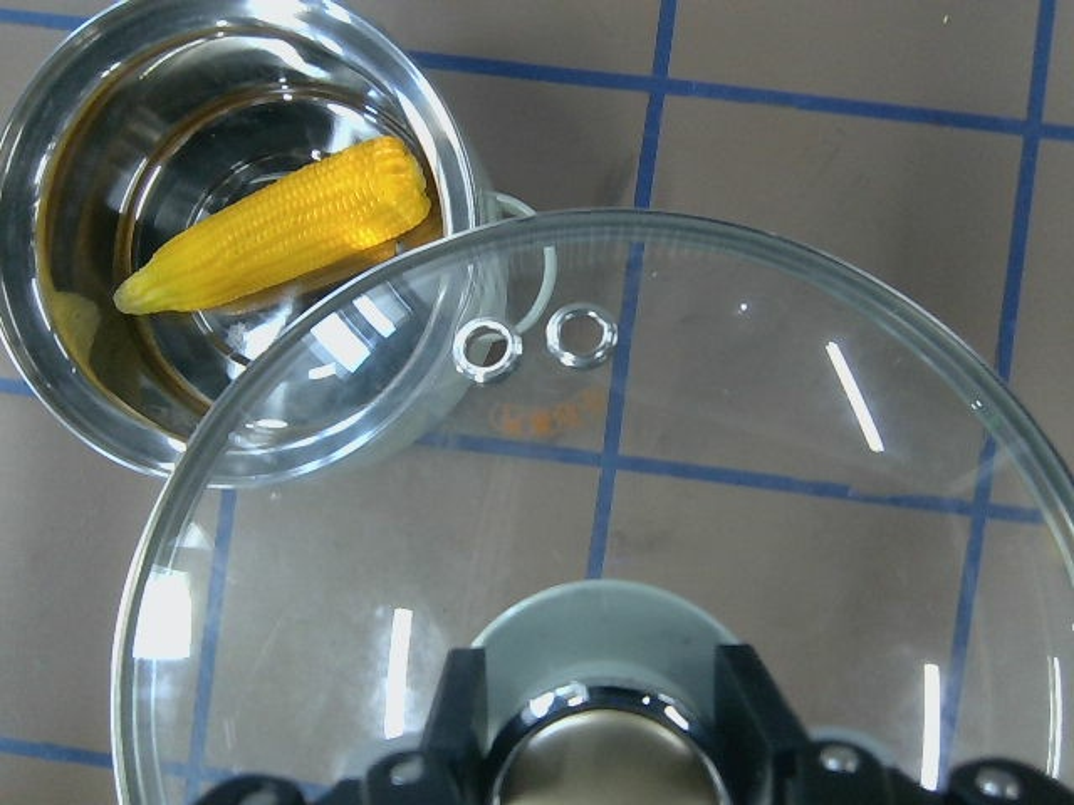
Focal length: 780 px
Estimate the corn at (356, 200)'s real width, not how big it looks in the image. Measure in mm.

roughly 48 mm

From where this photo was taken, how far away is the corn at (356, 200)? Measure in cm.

roughly 40.6 cm

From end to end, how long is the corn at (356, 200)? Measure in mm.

roughly 183 mm

